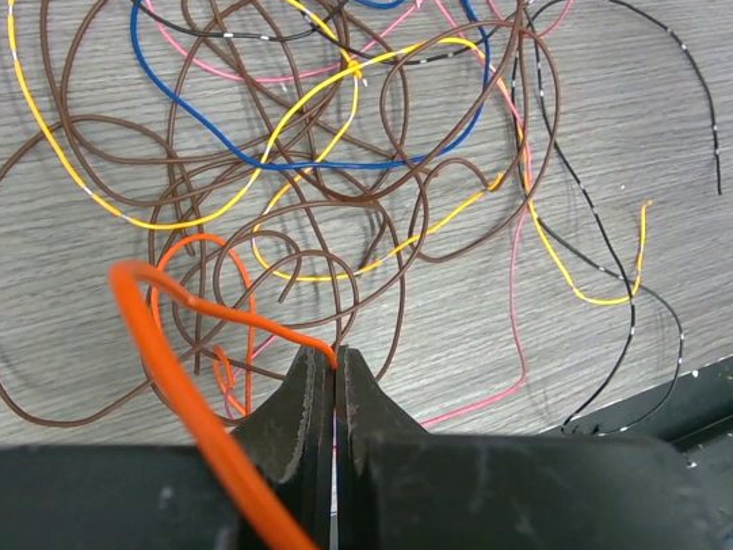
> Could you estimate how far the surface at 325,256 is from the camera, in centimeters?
The depth is 20.9 cm.
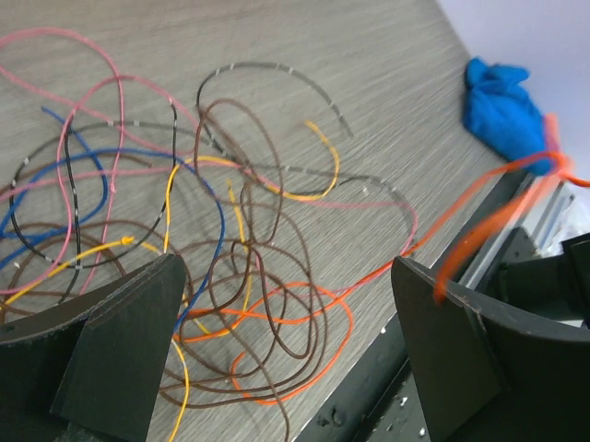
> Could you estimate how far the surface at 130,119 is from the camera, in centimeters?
The depth is 22.5 cm.
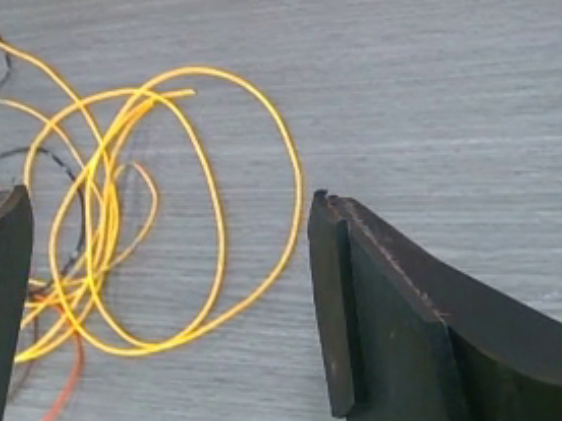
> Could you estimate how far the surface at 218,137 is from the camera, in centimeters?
The depth is 37.8 cm.
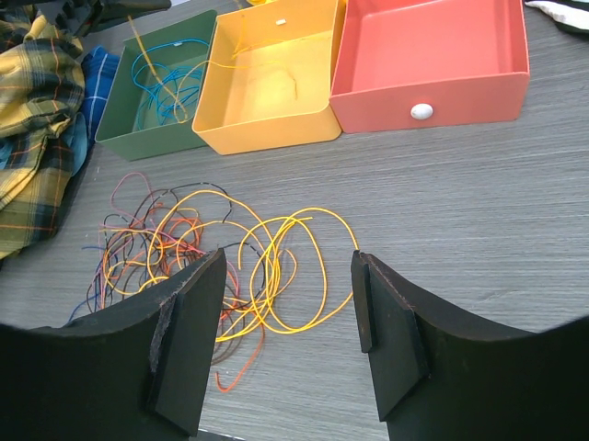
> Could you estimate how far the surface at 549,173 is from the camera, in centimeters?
The depth is 33.2 cm.
